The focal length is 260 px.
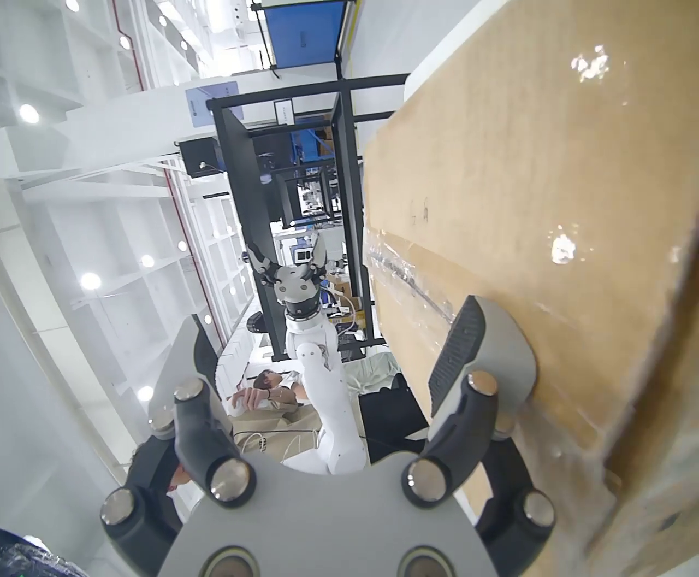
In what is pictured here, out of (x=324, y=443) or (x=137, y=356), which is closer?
(x=324, y=443)

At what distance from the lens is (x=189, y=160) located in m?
3.158

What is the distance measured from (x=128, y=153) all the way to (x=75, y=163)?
709mm

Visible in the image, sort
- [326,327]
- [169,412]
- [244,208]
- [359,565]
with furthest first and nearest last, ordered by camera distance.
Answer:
1. [244,208]
2. [326,327]
3. [169,412]
4. [359,565]

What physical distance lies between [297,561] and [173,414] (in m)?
0.050

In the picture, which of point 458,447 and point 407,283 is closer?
point 458,447

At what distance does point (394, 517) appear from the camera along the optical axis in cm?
5.5

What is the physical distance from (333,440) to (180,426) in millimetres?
558

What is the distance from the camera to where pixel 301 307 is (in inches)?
18.35

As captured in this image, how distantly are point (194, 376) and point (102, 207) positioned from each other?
5097mm

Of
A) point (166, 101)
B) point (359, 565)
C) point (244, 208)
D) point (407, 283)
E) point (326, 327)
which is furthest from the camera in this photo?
point (166, 101)

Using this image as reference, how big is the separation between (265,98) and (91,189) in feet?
14.703

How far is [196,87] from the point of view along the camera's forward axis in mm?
2920

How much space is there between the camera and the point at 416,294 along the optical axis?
0.188m

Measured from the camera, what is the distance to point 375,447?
0.904 meters

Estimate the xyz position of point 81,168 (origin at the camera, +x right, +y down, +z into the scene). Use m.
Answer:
(-3.403, -1.551, 3.090)

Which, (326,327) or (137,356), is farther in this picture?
(137,356)

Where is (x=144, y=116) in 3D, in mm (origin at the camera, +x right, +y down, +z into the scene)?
(-2467, -2102, 2987)

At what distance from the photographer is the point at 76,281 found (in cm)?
316.3

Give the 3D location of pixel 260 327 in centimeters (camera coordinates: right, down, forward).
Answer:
(-54.6, 25.3, 166.7)

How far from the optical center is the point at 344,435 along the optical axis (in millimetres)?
547

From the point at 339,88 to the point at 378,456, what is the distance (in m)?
1.112

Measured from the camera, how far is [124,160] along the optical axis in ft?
10.316
